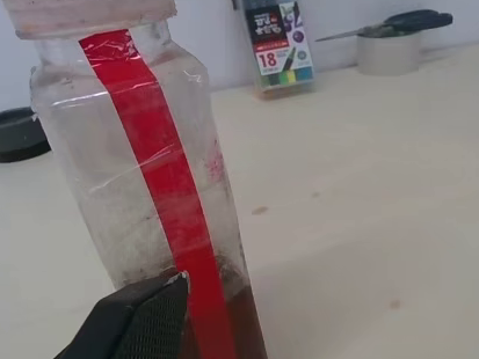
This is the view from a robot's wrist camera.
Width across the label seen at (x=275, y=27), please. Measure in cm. 5.9 cm.
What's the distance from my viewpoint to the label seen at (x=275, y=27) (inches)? 19.5 in.
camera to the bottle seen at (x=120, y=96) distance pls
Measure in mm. 108 mm.
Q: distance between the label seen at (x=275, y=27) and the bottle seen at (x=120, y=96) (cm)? 43.7 cm.
